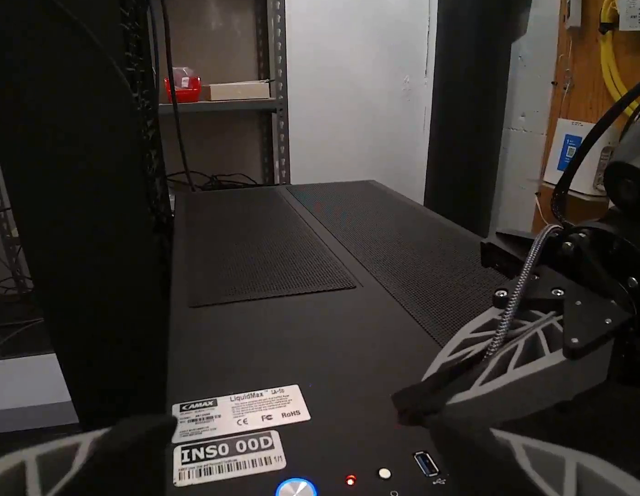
- What's the z-distance of the red light at pixel (348, 480) from the camera? A rough figure will do.
- 184 mm
- How far apart are the red light at pixel (348, 480) and pixel (485, 305) in real space, point to point? A rough figure will do.
- 204 mm
- Nearer to camera: pixel (220, 282), or pixel (596, 413)?
- pixel (596, 413)
- Tell me how far into the scene pixel (211, 377) sits, measured from the camera. A rough figure will do.
- 253 mm
- Let me know the depth of pixel (208, 194). A rough figure will do.
- 681 mm
- What depth does the camera see pixel (523, 374) at? A rough figure will do.
- 167 mm
- What distance is there between pixel (596, 413) and pixel (523, 374)? A rough figure will do.
- 100 mm
- depth of pixel (485, 305)
A rough figure will do.
- 342 mm
